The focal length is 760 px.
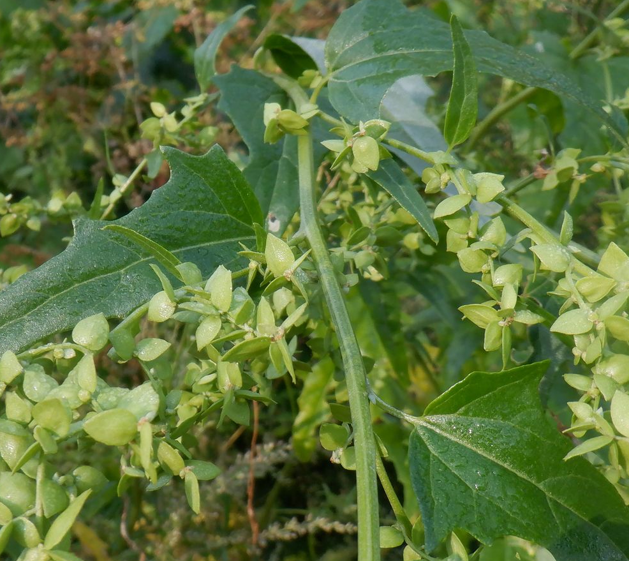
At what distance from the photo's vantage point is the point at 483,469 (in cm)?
33

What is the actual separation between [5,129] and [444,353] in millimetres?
1144

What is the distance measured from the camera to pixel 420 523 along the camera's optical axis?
1.14 feet

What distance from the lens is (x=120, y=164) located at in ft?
4.01

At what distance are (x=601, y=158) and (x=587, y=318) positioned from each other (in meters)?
0.23

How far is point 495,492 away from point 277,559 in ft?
2.10

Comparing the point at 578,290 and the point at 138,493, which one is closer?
the point at 578,290

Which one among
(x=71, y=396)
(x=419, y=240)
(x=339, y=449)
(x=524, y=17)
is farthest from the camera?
(x=524, y=17)

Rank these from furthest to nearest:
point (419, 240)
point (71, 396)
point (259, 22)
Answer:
point (259, 22) > point (419, 240) > point (71, 396)

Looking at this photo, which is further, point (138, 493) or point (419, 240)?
point (138, 493)

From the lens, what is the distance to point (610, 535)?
318mm

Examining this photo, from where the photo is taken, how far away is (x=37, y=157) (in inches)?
61.3

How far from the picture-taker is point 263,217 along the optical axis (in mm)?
434

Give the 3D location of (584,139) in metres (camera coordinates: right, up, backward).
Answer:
(0.30, 0.15, -0.83)

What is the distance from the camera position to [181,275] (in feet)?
1.10

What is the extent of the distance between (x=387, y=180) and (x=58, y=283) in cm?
18

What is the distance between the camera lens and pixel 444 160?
0.36 meters

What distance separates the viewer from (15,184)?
1.52 meters

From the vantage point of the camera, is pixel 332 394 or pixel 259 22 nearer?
pixel 332 394

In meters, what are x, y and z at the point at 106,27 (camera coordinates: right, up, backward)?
(-0.44, 0.53, -1.59)

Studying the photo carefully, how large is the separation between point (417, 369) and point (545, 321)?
1.97 feet

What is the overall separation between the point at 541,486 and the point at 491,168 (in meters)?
0.70

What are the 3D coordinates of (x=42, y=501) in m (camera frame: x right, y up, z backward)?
(-0.10, -0.08, -0.29)
